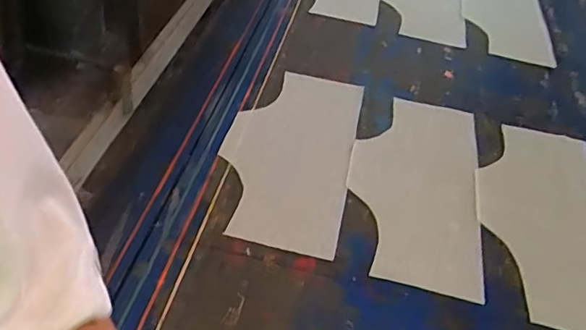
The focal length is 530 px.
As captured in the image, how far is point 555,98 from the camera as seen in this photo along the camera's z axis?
75.7 centimetres

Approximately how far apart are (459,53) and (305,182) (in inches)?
15.59

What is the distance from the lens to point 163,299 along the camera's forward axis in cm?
48.1

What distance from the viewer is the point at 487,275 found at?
54.1 cm

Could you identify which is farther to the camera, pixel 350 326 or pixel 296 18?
pixel 296 18

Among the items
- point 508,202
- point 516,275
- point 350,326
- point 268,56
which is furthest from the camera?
point 268,56

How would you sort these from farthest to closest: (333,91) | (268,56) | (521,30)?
(521,30)
(268,56)
(333,91)

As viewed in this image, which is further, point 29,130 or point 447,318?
point 447,318

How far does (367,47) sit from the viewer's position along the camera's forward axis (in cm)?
82.7

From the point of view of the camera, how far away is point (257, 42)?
33.82 inches

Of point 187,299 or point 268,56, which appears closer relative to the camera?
point 187,299

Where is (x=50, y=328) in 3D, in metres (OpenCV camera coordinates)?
(-0.122, 0.082, 0.267)

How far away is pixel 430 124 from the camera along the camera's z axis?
70.1 cm

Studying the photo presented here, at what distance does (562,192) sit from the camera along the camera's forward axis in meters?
0.59

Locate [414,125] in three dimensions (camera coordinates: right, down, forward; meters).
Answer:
(0.159, -0.051, 0.696)

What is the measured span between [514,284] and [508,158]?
187 mm

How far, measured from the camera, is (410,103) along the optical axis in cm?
72.7

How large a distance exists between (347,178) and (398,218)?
0.08 meters

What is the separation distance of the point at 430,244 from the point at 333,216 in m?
0.10

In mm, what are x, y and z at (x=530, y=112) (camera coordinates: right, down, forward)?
(328, -72, 737)

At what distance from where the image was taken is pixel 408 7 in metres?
1.06

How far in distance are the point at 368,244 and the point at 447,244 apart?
0.276 feet

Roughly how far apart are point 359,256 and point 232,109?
26.6cm
